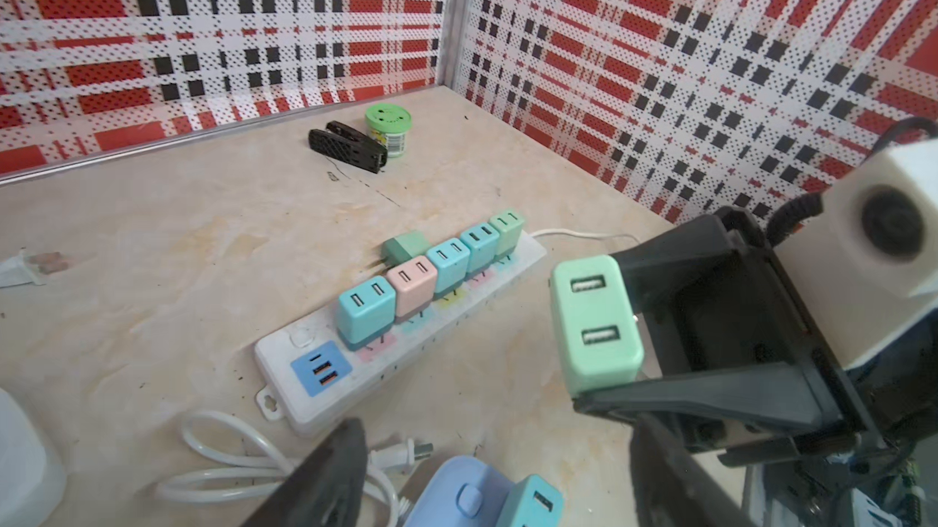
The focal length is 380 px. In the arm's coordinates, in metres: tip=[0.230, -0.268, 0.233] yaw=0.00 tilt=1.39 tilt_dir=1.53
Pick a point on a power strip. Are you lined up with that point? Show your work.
Power strip: at (320, 377)
Where the gripper would land if lowered straight down: below the picture
Error right in the picture: about -0.093 m
Error up in the picture: about 0.121 m
Picture right, in the arm's axes = (cos(yaw), sin(yaw)) = (cos(0.00), sin(0.00)) = (1.000, 0.000)
Picture up, in the arm's axes = (-sin(yaw), cos(yaw)) = (0.000, 1.000)
Move = error right * picture right + error up * picture up = -0.093 * (1.000, 0.000) + 0.121 * (0.000, 1.000) = (-0.093, 0.121) m
Goal = tip + move = (0.230, -0.268) + (-0.093, 0.121) = (0.137, -0.147) m
Distance to move = sqrt((-0.093)^2 + 0.121^2) = 0.153 m
Lined up (within 0.02 m)? 0.153 >= 0.02, so no
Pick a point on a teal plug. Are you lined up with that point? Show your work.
Teal plug: at (480, 236)
Where the gripper would land if lowered straight down: below the picture
Error right in the picture: about 0.019 m
Error up in the picture: about 0.251 m
Picture right, in the arm's axes = (cos(yaw), sin(yaw)) = (cos(0.00), sin(0.00)) = (1.000, 0.000)
Picture up, in the arm's axes = (-sin(yaw), cos(yaw)) = (0.000, 1.000)
Move = error right * picture right + error up * picture up = 0.019 * (1.000, 0.000) + 0.251 * (0.000, 1.000) = (0.019, 0.251) m
Goal = tip + move = (0.230, -0.268) + (0.019, 0.251) = (0.249, -0.017) m
Distance to move = sqrt(0.019^2 + 0.251^2) = 0.252 m
Lined up (within 0.02 m)? 0.252 >= 0.02, so no
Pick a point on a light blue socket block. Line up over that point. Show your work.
Light blue socket block: at (369, 301)
Where the gripper would land if lowered straight down: below the picture
Error right in the picture: about -0.066 m
Error up in the picture: about 0.156 m
Picture right, in the arm's axes = (cos(yaw), sin(yaw)) = (cos(0.00), sin(0.00)) = (1.000, 0.000)
Picture up, in the arm's axes = (-sin(yaw), cos(yaw)) = (0.000, 1.000)
Move = error right * picture right + error up * picture up = -0.066 * (1.000, 0.000) + 0.156 * (0.000, 1.000) = (-0.066, 0.156) m
Goal = tip + move = (0.230, -0.268) + (-0.066, 0.156) = (0.164, -0.112) m
Distance to move = sqrt((-0.066)^2 + 0.156^2) = 0.169 m
Lined up already (within 0.02 m)? 0.169 >= 0.02, so no
